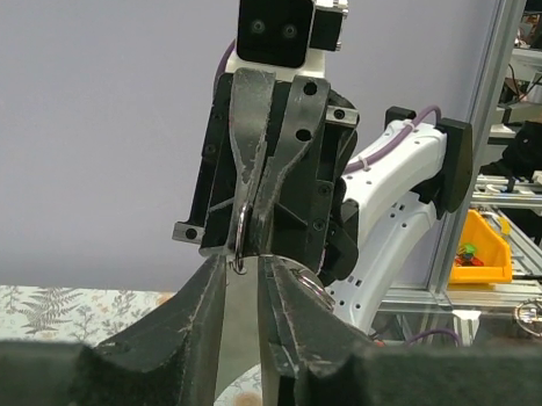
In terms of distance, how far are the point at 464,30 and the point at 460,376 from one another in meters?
0.764

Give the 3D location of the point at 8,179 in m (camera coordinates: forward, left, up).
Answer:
(0.760, 0.456, 0.041)

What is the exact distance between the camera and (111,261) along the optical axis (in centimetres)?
83.6

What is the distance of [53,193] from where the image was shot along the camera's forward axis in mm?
775

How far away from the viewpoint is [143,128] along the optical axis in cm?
73.3

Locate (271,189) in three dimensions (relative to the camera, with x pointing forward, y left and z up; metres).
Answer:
(0.170, 0.000, 0.005)

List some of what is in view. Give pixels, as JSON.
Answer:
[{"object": "keyring", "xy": [239, 229]}]

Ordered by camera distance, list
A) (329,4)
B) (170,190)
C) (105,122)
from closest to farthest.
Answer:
(329,4)
(105,122)
(170,190)

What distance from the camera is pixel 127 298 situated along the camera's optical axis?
77.6 cm

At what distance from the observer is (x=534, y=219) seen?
1.348 metres

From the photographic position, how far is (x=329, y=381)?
0.041 meters

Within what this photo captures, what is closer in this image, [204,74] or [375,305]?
[375,305]

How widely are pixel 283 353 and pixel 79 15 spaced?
2.359 ft

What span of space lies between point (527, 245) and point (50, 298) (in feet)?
3.315

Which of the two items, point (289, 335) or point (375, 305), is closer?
point (289, 335)

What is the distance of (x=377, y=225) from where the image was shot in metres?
0.529

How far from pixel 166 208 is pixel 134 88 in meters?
0.212

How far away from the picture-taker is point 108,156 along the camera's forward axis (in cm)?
75.0
